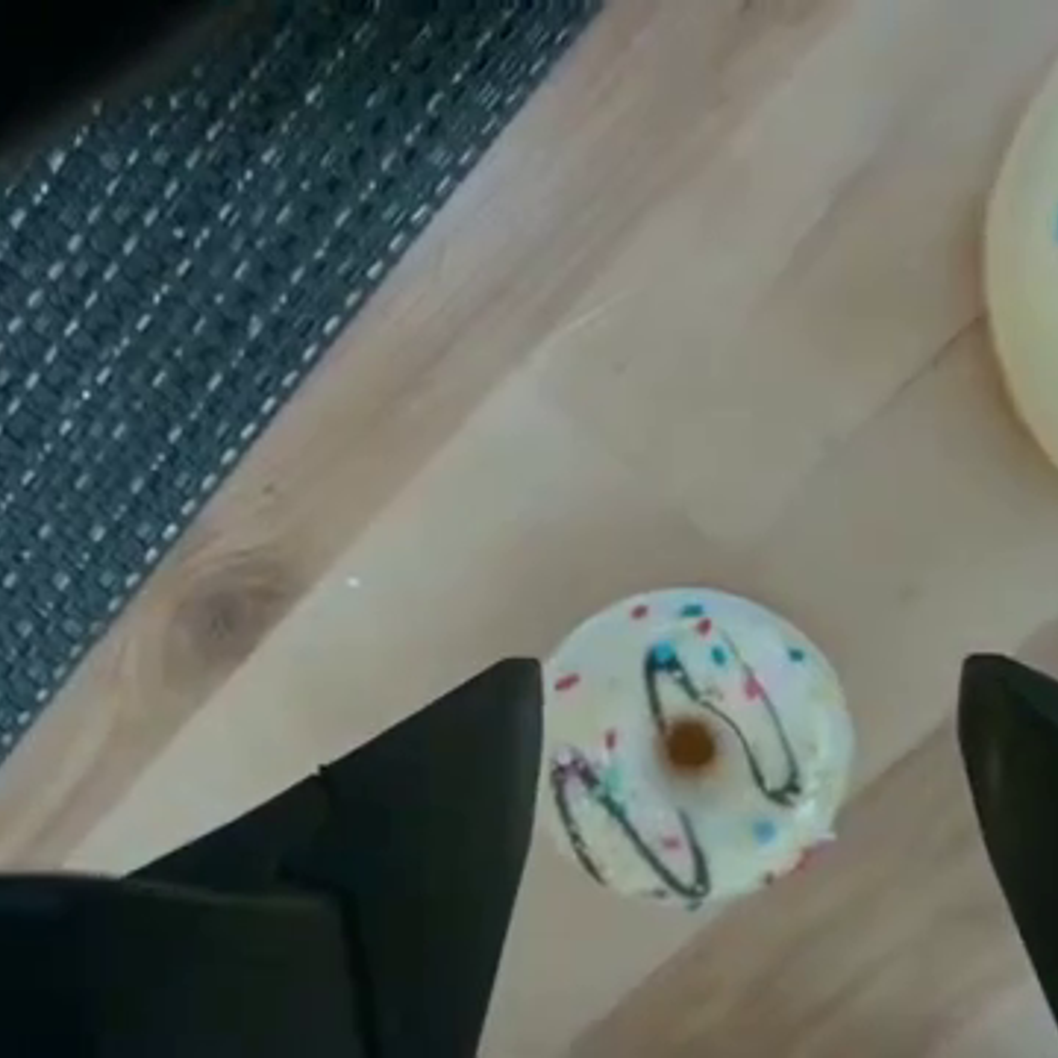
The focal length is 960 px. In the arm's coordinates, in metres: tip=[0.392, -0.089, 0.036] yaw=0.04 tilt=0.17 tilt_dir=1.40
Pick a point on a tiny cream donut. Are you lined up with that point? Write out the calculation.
Tiny cream donut: pixel (700, 730)
Where the gripper would land: (739, 647)
Offset right in the picture ≈ -0.006 m
Offset up in the picture ≈ -0.013 m
Picture right, in the arm's axes = (cos(yaw), sin(yaw)) = (cos(0.04), sin(0.04)) = (0.999, 0.040)
Picture up, in the arm's axes = (-sin(yaw), cos(yaw)) = (-0.040, 0.999)
Move = offset right · picture right + offset up · picture up = -0.006 · (0.999, 0.040) + (-0.013) · (-0.040, 0.999) = (-0.005, -0.013) m
New position = tip + move = (0.392, -0.089) + (-0.005, -0.013) = (0.387, -0.102) m
Distance to move = √((-0.005)² + (-0.013)²) = 0.014 m
Lined up (within 0.02 m)? 0.014 < 0.02, so yes
